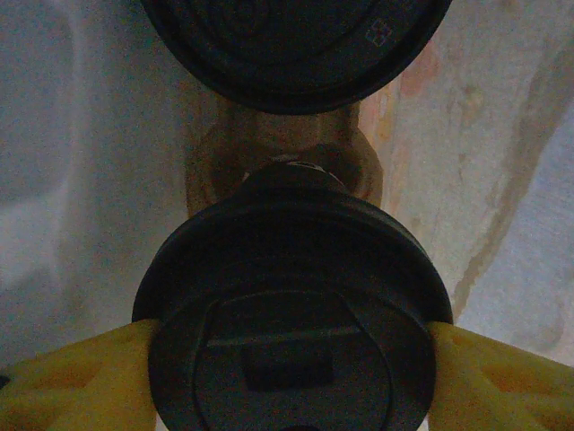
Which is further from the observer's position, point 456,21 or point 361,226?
point 456,21

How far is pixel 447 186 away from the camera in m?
0.137

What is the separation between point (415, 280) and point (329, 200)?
30 mm

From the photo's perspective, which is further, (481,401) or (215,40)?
(215,40)

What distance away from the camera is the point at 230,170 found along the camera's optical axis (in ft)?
0.621

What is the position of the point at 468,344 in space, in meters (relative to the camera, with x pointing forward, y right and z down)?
(0.077, 0.041, 0.029)

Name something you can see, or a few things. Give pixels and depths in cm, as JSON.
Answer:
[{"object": "coffee cup", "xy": [291, 259], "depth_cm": 7.3}]

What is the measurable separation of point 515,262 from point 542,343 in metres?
0.023

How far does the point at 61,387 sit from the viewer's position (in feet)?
0.219

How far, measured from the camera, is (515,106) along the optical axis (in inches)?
4.11

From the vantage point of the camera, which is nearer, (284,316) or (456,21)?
(284,316)

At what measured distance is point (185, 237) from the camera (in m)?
0.083

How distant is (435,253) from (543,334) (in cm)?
5.3

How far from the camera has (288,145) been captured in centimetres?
18.2

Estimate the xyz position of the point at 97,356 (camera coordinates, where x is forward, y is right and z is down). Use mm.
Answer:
(72, -39, 29)

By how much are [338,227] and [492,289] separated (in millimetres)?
69

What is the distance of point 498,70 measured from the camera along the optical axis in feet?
0.358

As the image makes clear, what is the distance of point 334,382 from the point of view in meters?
0.078
